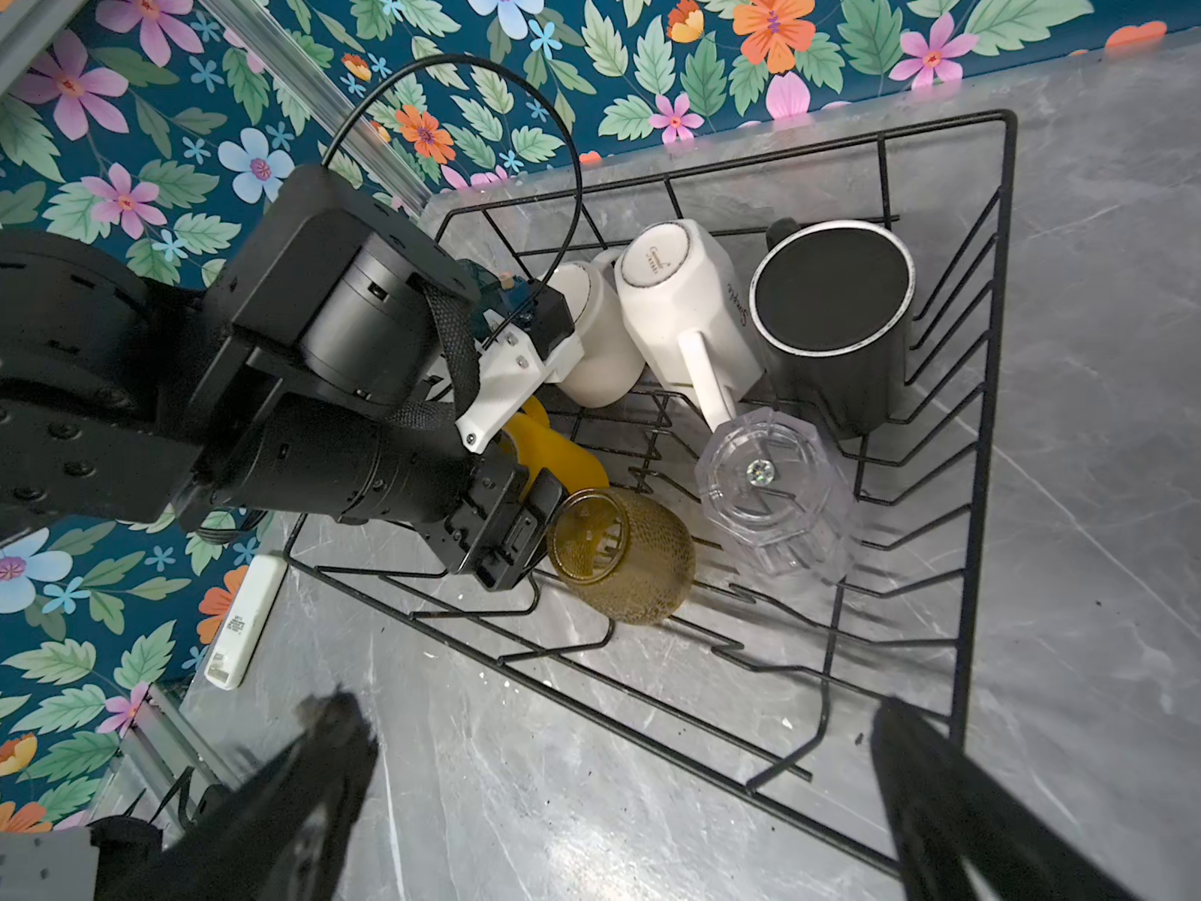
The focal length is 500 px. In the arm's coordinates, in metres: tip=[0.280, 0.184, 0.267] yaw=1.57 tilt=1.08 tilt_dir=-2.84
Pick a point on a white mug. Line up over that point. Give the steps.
White mug: pixel (604, 377)
Spot straight below the gripper: (827, 740)
Error right in the picture ≈ -0.106 m
Error up in the picture ≈ 0.232 m
Picture right, in the arm's axes = (cos(yaw), sin(yaw)) = (cos(1.57), sin(1.57)) = (0.001, 1.000)
Picture up, in the arm's axes = (-sin(yaw), cos(yaw)) = (-1.000, 0.001)
Move = error right × picture right + error up × picture up = -0.106 × (0.001, 1.000) + 0.232 × (-1.000, 0.001) = (-0.232, -0.106) m
Target = tip + move = (0.280, 0.184) + (-0.232, -0.106) = (0.048, 0.078) m
Distance to move = √((-0.232)² + (-0.106)²) = 0.255 m
Lined up before the move (within 0.02 m)? 0.255 ≥ 0.02, so no
